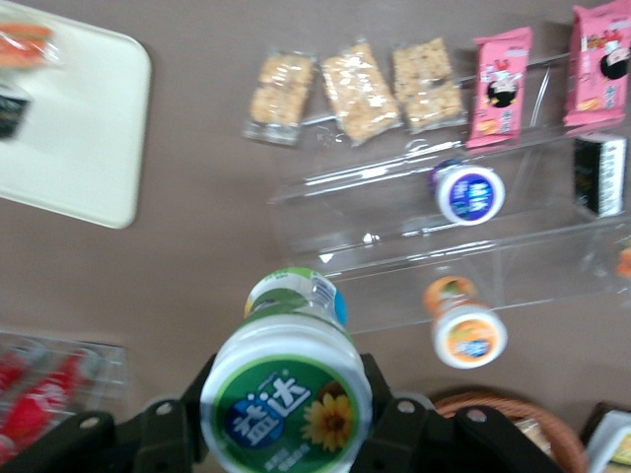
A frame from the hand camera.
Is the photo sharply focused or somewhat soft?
The photo is somewhat soft and blurry.

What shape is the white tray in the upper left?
It looks rectangular with rounded corners.

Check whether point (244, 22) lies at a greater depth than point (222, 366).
yep

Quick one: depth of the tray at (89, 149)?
541 mm

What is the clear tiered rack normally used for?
Displaying or organizing items

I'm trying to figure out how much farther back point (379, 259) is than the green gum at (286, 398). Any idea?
438 mm

